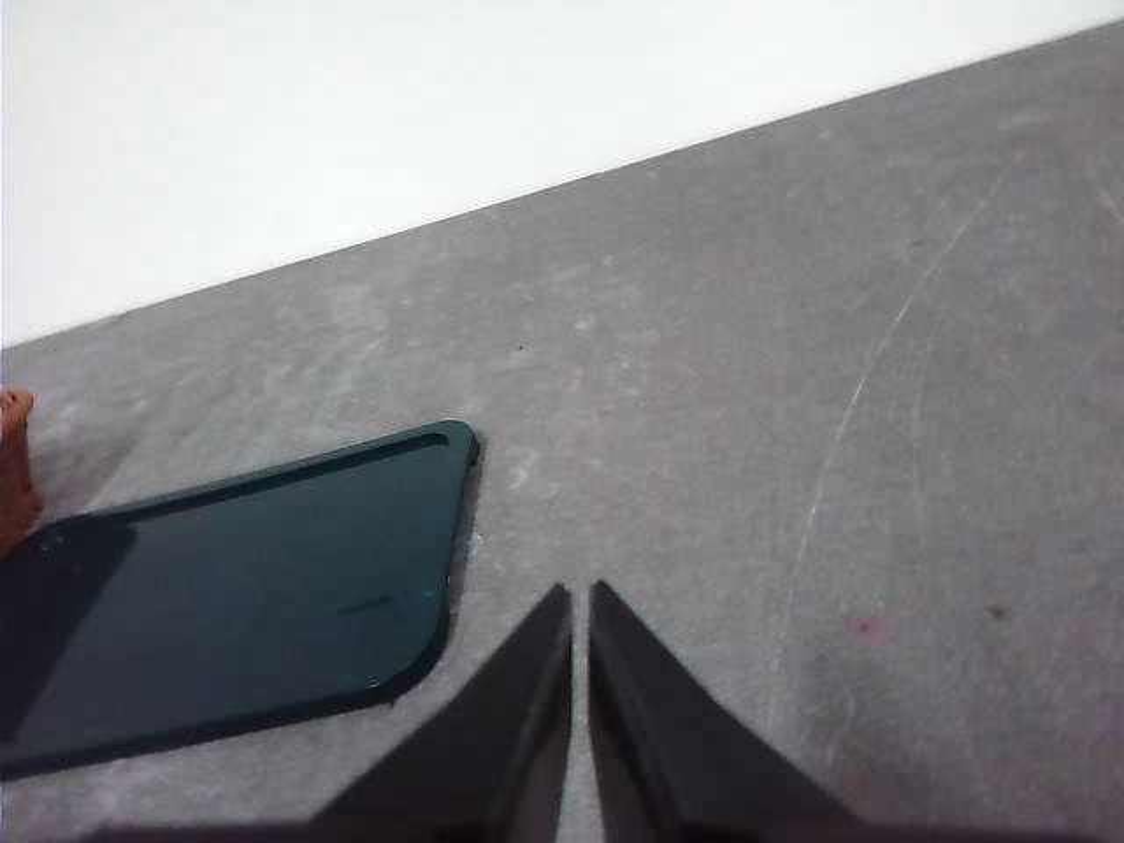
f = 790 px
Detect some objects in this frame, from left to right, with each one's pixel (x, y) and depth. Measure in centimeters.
brown wicker basket: [20, 503]; 45.3 cm
dark green tray: [320, 585]; 33.3 cm

